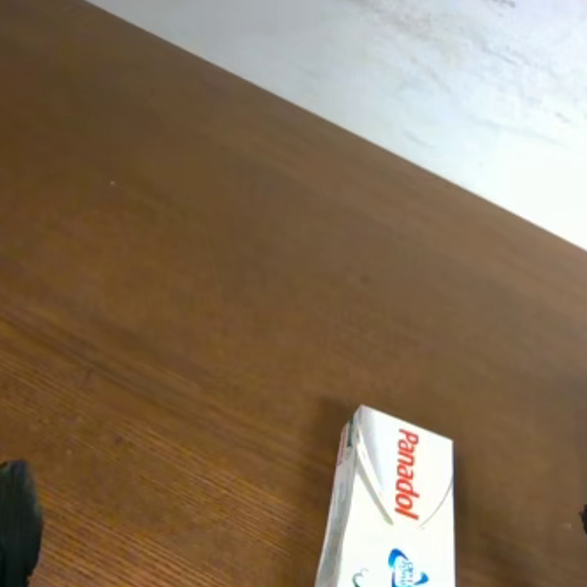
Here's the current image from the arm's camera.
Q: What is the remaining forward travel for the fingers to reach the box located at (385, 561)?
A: About 82 millimetres.
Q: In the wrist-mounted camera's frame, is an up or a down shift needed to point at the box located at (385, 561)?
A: Down.
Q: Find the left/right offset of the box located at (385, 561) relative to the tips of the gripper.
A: 26 millimetres to the right.
